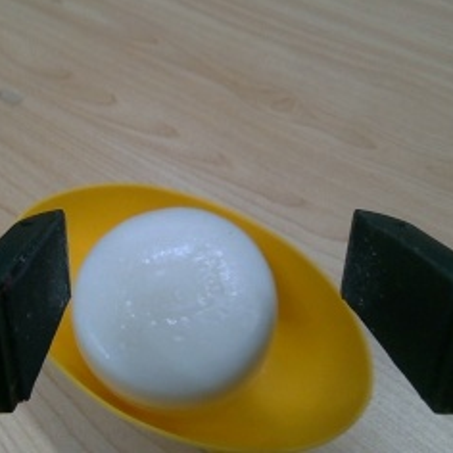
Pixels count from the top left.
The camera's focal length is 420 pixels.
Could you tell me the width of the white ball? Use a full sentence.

The white ball is roughly 2.4 inches across.

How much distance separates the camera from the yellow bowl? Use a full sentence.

The estimated depth of the yellow bowl from the camera is 5.0 inches.

